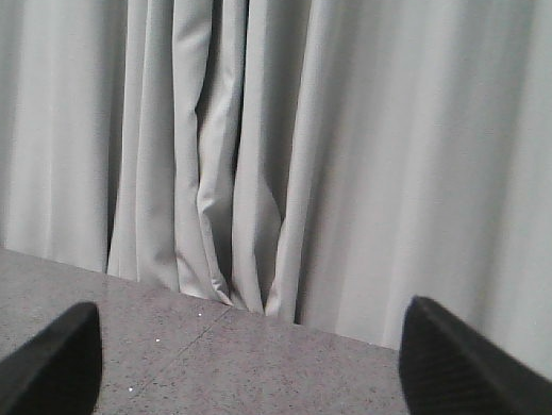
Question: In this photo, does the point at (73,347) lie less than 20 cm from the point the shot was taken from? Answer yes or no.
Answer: Yes.

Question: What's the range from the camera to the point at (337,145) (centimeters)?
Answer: It's 65.0 cm away.

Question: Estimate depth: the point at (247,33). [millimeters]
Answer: Looks like 626 mm.

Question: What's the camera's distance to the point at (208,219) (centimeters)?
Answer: Maybe 66.5 cm.

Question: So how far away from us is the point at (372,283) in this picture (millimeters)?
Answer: It's roughly 655 mm from the lens.

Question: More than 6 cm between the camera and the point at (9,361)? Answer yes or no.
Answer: Yes.

